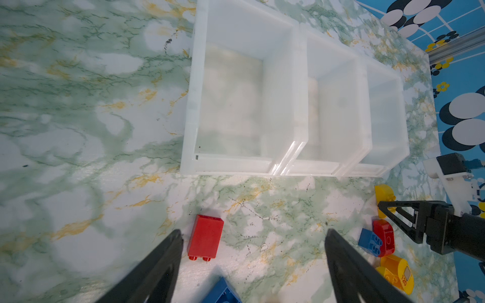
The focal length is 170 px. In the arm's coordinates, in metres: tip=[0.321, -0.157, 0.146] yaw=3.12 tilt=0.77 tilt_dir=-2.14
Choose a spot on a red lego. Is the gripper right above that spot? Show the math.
Red lego: pixel (208, 225)
Where the gripper would land: (203, 201)
Error right in the image ≈ 0.005 m
Error up in the image ≈ -0.024 m
Image right, in the arm's axes = (cos(yaw), sin(yaw)) = (cos(3.12), sin(3.12)) = (-1.000, 0.022)
Image up, in the arm's axes = (-sin(yaw), cos(yaw)) = (-0.022, -1.000)
Move = error right × image right + error up × image up = 0.005 × (-1.000, 0.022) + (-0.024) × (-0.022, -1.000) = (-0.004, 0.024) m
New position = tip + move = (0.321, -0.157) + (-0.004, 0.024) = (0.317, -0.133) m
Length of the move = √((-0.004)² + 0.024²) = 0.024 m
Lined up (within 0.02 m)? 0.024 ≥ 0.02, so no
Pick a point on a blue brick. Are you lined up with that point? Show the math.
Blue brick: pixel (369, 241)
Where the gripper would land: (203, 201)
Error right in the image ≈ 0.300 m
Error up in the image ≈ -0.088 m
Image right, in the arm's axes = (cos(yaw), sin(yaw)) = (cos(3.12), sin(3.12)) = (-1.000, 0.022)
Image up, in the arm's axes = (-sin(yaw), cos(yaw)) = (-0.022, -1.000)
Move = error right × image right + error up × image up = 0.300 × (-1.000, 0.022) + (-0.088) × (-0.022, -1.000) = (-0.298, 0.095) m
New position = tip + move = (0.321, -0.157) + (-0.298, 0.095) = (0.023, -0.062) m
Length of the move = √((-0.298)² + 0.095²) = 0.313 m
Lined up (within 0.02 m)? 0.313 ≥ 0.02, so no
